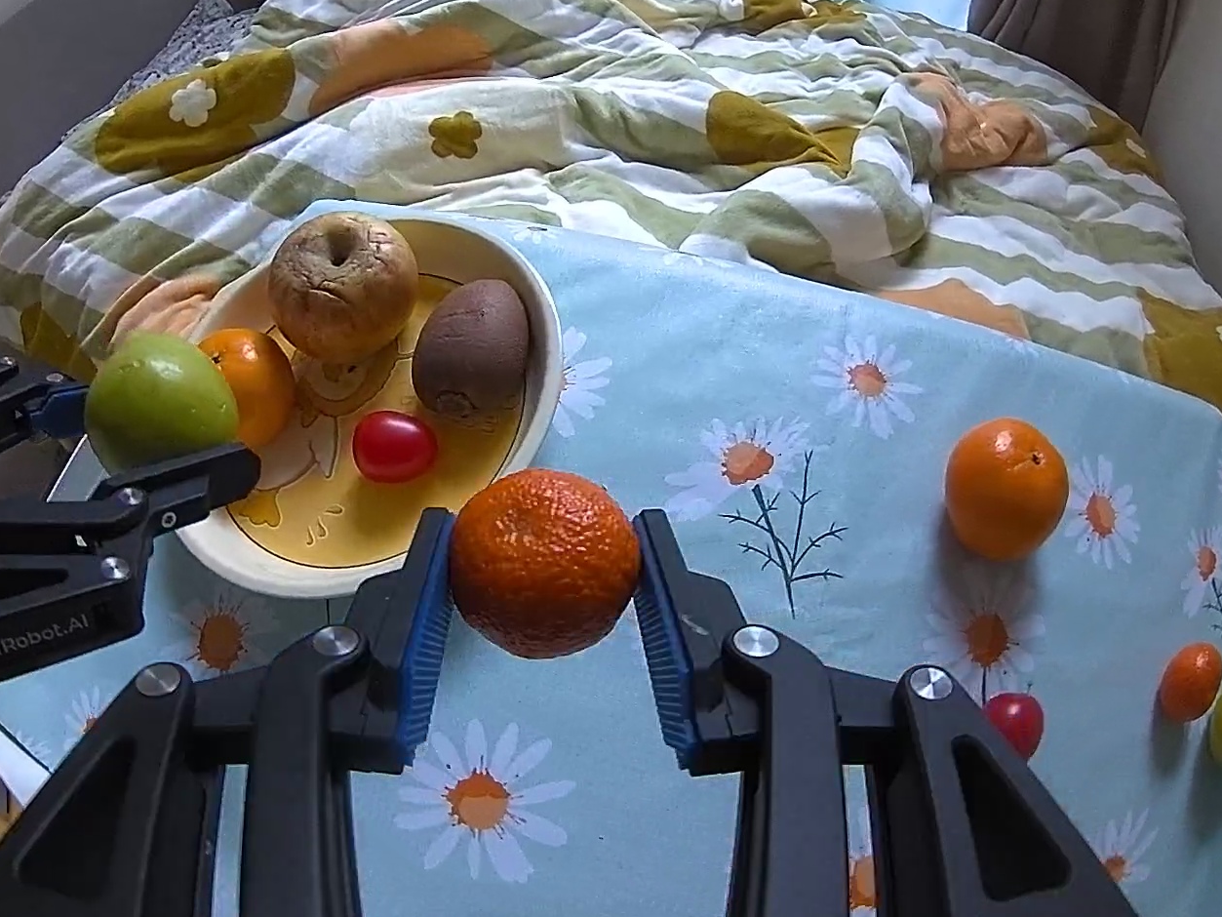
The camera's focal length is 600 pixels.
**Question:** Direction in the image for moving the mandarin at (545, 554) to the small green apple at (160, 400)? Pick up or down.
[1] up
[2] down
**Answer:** 1

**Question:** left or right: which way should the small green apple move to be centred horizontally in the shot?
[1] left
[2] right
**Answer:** 2

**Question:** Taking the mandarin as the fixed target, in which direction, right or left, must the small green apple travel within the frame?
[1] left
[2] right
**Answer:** 2

